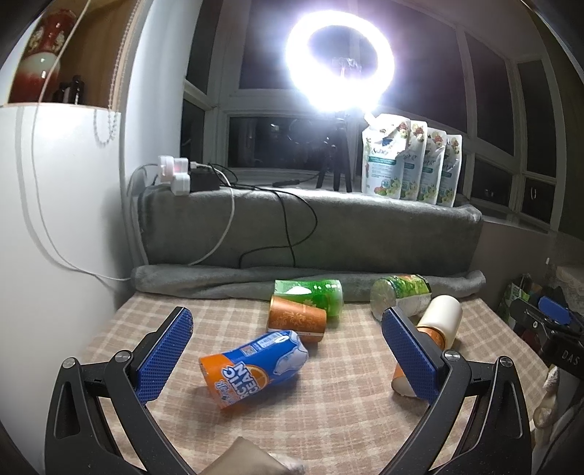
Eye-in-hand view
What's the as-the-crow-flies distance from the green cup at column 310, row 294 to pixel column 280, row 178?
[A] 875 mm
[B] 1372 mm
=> [A] 875 mm
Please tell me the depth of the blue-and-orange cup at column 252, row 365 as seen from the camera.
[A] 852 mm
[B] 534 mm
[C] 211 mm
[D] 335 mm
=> [C] 211 mm
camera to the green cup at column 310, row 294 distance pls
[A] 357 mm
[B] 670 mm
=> [A] 357 mm
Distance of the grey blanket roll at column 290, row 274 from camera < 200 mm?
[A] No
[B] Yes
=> [A] No
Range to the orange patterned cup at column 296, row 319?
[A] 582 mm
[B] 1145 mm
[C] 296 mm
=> [C] 296 mm
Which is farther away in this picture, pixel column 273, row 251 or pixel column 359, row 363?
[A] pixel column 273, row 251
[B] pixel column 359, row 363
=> [A] pixel column 273, row 251
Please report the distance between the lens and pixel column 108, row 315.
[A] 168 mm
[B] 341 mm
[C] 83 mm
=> [B] 341 mm
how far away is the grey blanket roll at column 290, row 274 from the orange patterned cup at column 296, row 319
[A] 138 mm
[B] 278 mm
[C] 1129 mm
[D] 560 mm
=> [A] 138 mm
